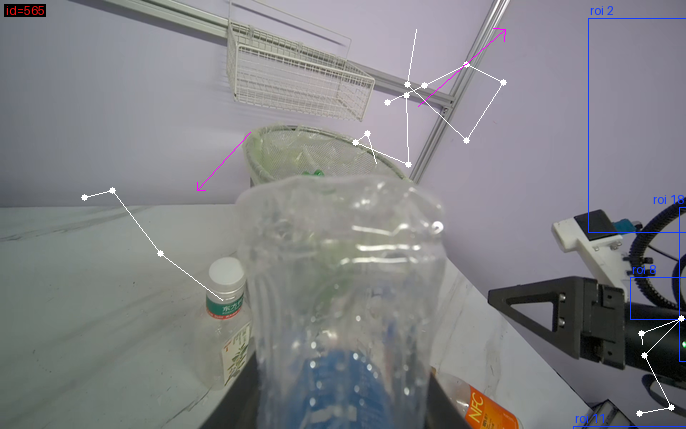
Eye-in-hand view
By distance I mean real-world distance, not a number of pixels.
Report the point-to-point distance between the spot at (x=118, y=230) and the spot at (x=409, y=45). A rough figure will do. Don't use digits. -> Eighty-one centimetres
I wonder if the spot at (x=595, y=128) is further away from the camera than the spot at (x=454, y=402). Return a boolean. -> True
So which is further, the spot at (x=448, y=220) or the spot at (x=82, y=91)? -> The spot at (x=448, y=220)
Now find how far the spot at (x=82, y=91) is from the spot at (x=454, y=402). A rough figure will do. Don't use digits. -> Eighty-three centimetres
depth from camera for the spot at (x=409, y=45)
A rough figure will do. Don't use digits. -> Sixty-five centimetres
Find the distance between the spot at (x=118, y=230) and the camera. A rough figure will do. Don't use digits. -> Fifty centimetres
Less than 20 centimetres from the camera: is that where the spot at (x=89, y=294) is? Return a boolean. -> False
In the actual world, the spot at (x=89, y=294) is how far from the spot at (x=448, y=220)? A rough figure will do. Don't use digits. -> Ninety-three centimetres
